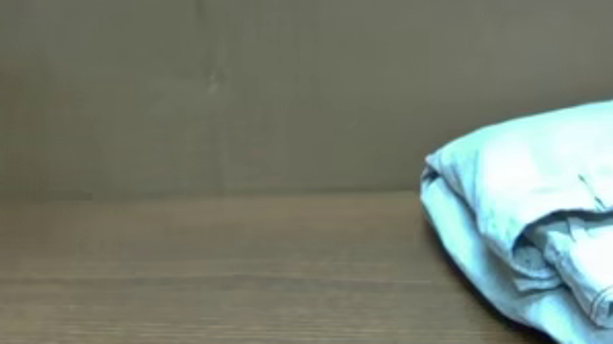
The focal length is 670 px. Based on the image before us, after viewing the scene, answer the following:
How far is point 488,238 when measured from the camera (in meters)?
0.41

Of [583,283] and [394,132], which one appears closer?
[583,283]

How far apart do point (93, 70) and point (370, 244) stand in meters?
0.30

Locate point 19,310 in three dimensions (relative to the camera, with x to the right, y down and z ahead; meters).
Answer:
(-0.211, 0.102, 0.470)

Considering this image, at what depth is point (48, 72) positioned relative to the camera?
607mm

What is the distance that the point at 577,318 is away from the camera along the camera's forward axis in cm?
36.4

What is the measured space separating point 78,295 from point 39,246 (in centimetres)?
10.5

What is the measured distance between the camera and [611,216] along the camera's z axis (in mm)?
370

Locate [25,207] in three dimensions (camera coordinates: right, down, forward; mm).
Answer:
(-280, 36, 643)

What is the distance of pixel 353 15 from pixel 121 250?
0.910 ft

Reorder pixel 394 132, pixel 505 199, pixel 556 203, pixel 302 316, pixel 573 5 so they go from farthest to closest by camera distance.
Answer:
pixel 394 132
pixel 573 5
pixel 302 316
pixel 505 199
pixel 556 203

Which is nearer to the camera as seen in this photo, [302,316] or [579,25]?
[302,316]

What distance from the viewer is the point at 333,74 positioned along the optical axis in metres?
0.59

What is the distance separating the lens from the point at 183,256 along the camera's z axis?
53.6cm

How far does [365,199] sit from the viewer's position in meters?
0.62

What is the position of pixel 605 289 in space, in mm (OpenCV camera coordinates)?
(147, 59, 335)

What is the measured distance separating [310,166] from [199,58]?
0.14 m

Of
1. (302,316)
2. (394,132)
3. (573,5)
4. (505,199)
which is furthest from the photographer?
(394,132)

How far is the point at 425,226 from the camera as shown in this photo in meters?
0.57

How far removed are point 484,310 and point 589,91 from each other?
0.807ft

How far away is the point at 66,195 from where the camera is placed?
661mm

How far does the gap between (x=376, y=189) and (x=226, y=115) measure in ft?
0.52

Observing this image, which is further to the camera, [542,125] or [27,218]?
[27,218]
